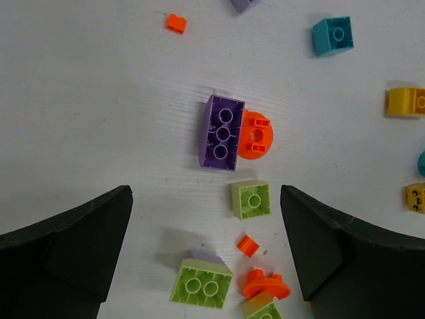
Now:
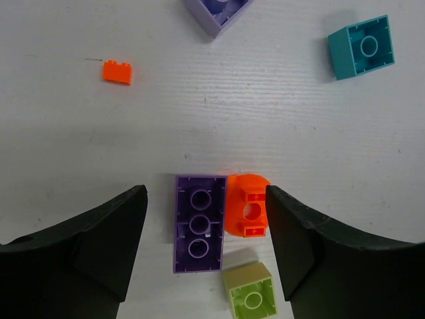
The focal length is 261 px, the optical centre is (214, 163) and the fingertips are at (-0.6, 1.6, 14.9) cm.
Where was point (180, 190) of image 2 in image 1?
[213, 105]
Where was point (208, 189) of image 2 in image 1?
[231, 109]
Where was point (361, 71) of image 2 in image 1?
[333, 48]
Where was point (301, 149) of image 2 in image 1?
[291, 101]
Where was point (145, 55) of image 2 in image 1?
[195, 16]
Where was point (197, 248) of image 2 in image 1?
[219, 152]
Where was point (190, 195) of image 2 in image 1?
[219, 111]
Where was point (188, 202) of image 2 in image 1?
[217, 115]
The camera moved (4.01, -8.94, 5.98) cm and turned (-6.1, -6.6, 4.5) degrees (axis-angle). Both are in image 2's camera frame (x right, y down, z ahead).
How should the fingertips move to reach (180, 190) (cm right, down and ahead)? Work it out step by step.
Match in image 1: (213, 105)
Lens distortion: small
With the camera's turn undone = (213, 105) rotated by (6.1, 6.6, -4.5) degrees = (238, 74)
Shift in y = 74 - 190 = -116 px
Pixels from centre = 74 - 163 = -89 px
Depth = (focal length × move down - pixels from centre × move ahead) / shift = (261 × (-8.94) - (-89) × 5.98) / (-116) = (-2333.34 - (-532.22)) / (-116) = -1801.12 / (-116) = 15.5 cm
Right of the camera = (x - centre x) × depth / focal length = (180 - 214) × 15.5 / 261 = -2.0 cm
Down from the camera = (y - centre y) × depth / focal length = (190 - 163) × 15.5 / 261 = 1.6 cm
Offset = (right, down, depth) - fingertips = (-2.0, 1.6, 15.5) - (-0.6, 1.6, 14.9) = (-1.4, 0.0, 0.6) cm
Between the fingers? yes
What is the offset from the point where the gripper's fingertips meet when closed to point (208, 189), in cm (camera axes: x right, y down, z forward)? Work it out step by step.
Match in image 1: (231, 109)
Lens distortion: small
With the camera's turn undone = (231, 109) rotated by (6.1, 6.6, -4.5) degrees = (257, 76)
Shift in y = 76 - 189 = -113 px
Pixels from centre = 76 - 163 = -87 px
Depth = (focal length × move down - pixels from centre × move ahead) / shift = (261 × (-8.94) - (-87) × 5.98) / (-113) = (-2333.34 - (-520.26)) / (-113) = -1813.08 / (-113) = 16.0 cm
Right of the camera = (x - centre x) × depth / focal length = (208 - 214) × 16.0 / 261 = -0.4 cm
Down from the camera = (y - centre y) × depth / focal length = (189 - 163) × 16.0 / 261 = 1.6 cm
Offset = (right, down, depth) - fingertips = (-0.4, 1.6, 16.0) - (-0.6, 1.6, 14.9) = (0.2, 0.0, 1.1) cm
Between the fingers? maybe
